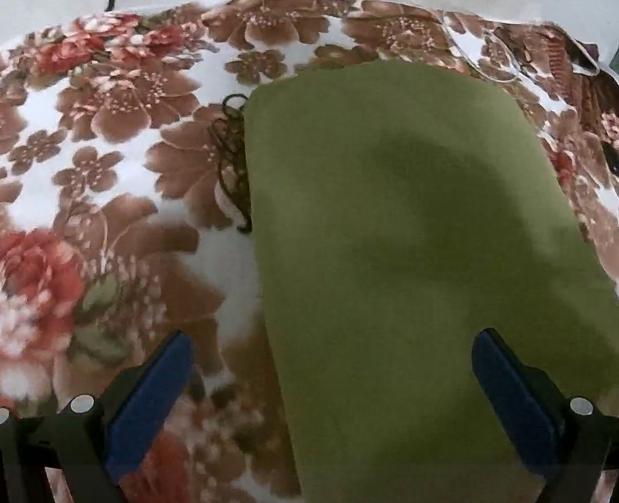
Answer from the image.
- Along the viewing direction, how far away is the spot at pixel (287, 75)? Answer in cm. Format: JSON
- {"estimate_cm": 43}
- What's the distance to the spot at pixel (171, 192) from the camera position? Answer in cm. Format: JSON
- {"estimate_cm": 31}
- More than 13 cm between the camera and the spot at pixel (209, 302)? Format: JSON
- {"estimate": true}
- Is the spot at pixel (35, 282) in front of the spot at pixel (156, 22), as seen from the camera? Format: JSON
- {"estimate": true}
